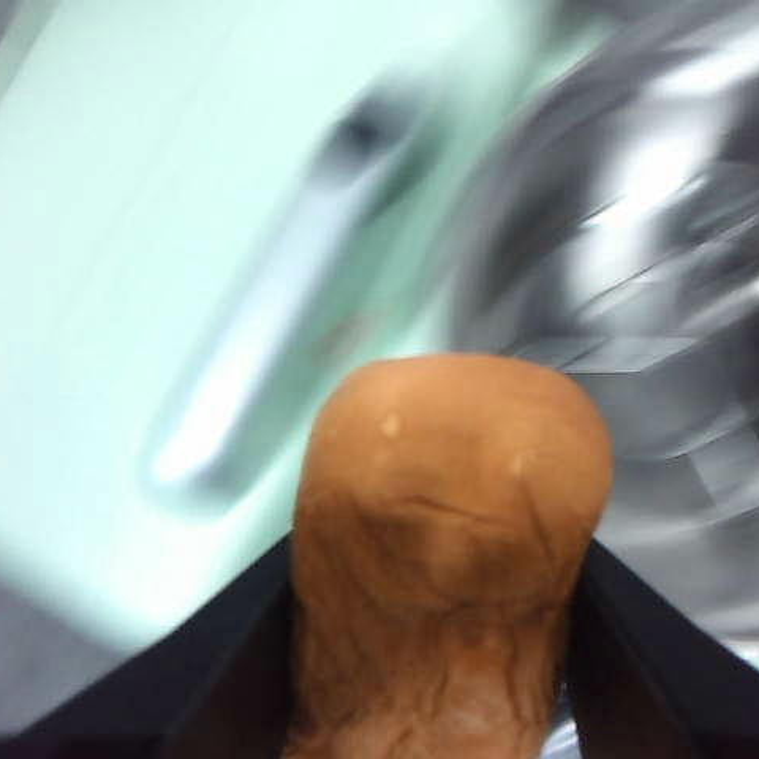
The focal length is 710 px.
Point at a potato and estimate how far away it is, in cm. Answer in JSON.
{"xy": [448, 539], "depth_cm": 9.2}
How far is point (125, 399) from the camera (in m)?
0.232
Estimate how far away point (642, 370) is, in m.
0.205
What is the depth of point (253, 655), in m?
0.089
